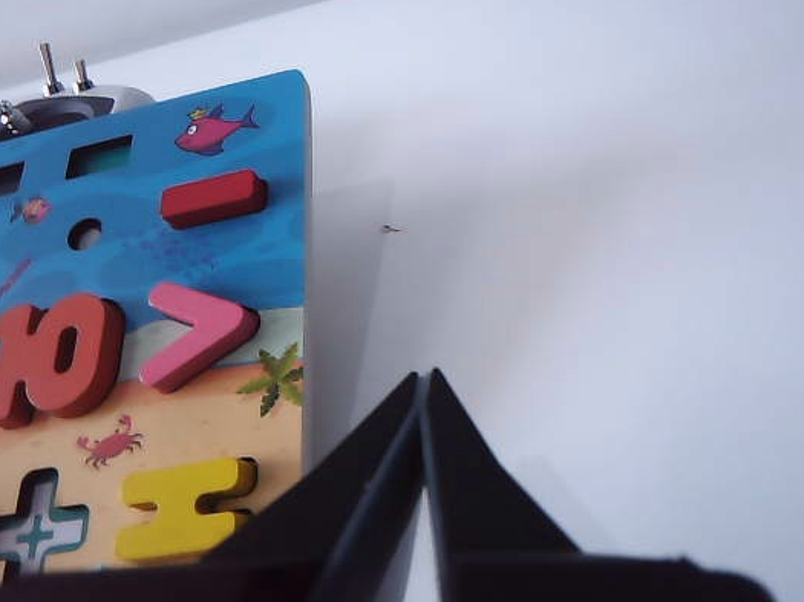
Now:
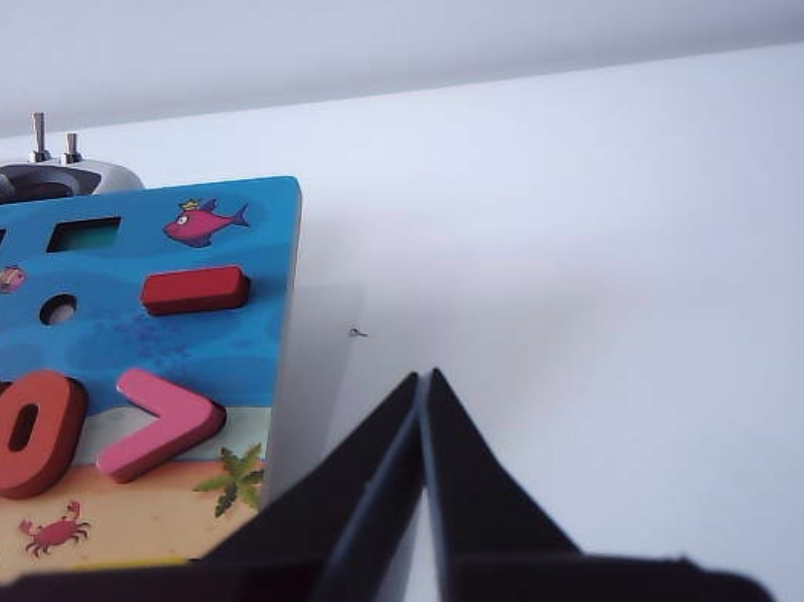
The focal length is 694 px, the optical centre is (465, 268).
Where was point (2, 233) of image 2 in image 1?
[21, 166]
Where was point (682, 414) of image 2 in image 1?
[731, 273]
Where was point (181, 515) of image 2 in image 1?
[228, 418]
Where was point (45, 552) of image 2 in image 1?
[104, 464]
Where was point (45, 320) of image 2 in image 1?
[74, 246]
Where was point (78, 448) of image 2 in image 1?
[122, 364]
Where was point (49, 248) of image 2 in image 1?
[68, 175]
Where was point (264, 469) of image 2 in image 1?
[303, 367]
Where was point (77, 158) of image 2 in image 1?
[88, 85]
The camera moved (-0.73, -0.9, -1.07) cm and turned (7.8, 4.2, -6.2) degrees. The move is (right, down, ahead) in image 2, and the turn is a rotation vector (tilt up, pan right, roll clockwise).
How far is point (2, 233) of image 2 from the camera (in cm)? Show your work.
Match in image 1: (21, 166)
Lens distortion: small
With the camera's turn undone = (21, 166) rotated by (-7.8, -4.2, 6.2) degrees = (-37, 207)
Shift in x = -37 − 2 = -39 px
Pixels from centre = -37 − 465 = -502 px
Depth = (focal length × move right − pixels from centre × move ahead) / shift = (694 × (-0.73) − (-502) × (-1.07)) / (-39) = (-506.62 − 537.14) / (-39) = -1043.76 / (-39) = 26.8 cm
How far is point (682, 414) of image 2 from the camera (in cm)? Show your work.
Match in image 1: (731, 273)
Lens distortion: small
With the camera's turn undone = (731, 273) rotated by (-7.8, -4.2, 6.2) degrees = (670, 393)
Shift in y = 393 − 414 = -21 px
Pixels from centre = 393 − 268 = 125 px
Depth = (focal length × move down − pixels from centre × move ahead) / shift = (694 × (-0.9) − 125 × (-1.07)) / (-21) = (-624.6 − (-133.75)) / (-21) = -490.85 / (-21) = 23.4 cm
